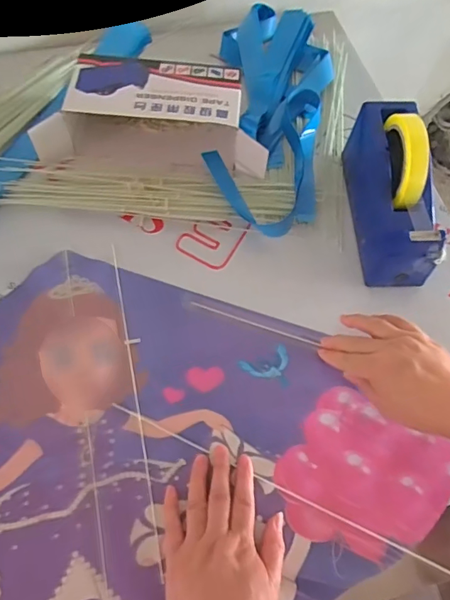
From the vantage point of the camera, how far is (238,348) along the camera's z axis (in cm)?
51.6

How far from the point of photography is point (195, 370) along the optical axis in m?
0.50

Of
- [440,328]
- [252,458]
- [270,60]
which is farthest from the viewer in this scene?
[270,60]

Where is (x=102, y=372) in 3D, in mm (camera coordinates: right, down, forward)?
(-130, 76, 500)

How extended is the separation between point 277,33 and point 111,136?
308 millimetres

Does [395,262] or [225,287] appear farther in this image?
[225,287]

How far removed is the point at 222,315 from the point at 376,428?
7.89 inches

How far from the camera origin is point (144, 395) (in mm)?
490

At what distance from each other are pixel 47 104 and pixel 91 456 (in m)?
0.47

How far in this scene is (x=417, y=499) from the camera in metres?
0.45

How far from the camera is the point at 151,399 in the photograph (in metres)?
0.49

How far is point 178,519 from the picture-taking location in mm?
438

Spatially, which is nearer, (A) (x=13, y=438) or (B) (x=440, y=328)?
(A) (x=13, y=438)

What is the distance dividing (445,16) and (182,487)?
97.3 centimetres

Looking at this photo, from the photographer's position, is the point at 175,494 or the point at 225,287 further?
the point at 225,287

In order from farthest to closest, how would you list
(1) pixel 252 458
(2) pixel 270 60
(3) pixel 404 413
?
1. (2) pixel 270 60
2. (1) pixel 252 458
3. (3) pixel 404 413

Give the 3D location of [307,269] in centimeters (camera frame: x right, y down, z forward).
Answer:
(9.9, -3.7, 56.6)

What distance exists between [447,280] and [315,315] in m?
0.17

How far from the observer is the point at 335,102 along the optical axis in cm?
68.5

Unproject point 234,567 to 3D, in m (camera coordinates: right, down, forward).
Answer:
(0.008, 0.223, 0.393)

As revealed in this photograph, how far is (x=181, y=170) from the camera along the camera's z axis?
0.61 meters

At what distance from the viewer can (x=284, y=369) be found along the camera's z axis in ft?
1.67

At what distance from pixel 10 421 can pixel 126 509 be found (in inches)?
5.85
